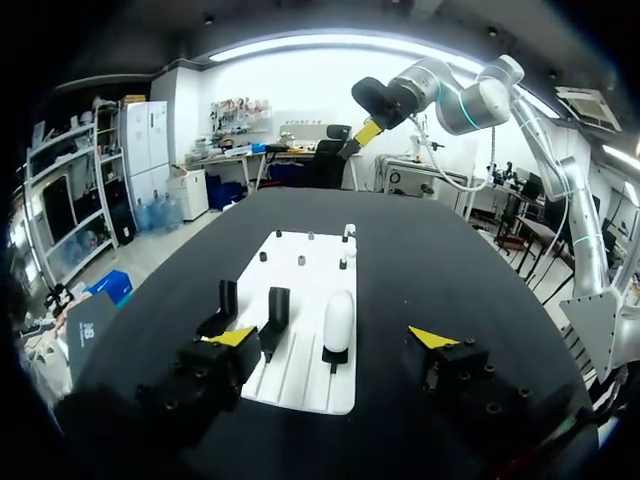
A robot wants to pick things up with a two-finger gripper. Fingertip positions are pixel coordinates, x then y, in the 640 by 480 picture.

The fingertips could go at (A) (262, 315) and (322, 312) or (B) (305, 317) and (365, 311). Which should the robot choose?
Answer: B

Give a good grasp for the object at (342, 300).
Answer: [[311, 330], [363, 335]]

